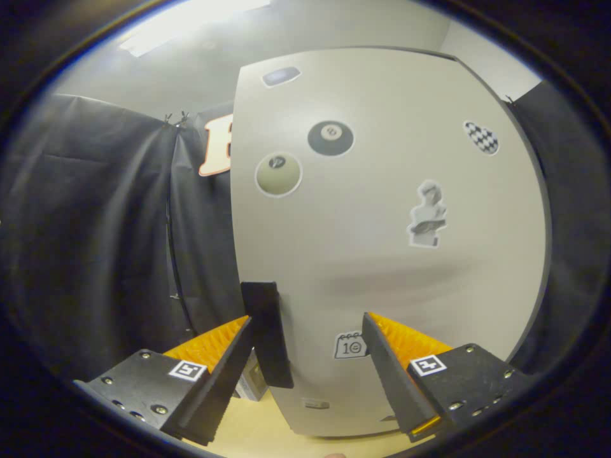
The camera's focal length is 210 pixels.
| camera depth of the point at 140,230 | 593 mm. |
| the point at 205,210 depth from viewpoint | 722 mm. |
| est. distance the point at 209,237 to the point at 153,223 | 249 mm. |
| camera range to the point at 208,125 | 738 mm. |
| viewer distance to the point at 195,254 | 708 mm. |
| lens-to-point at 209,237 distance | 711 mm. |
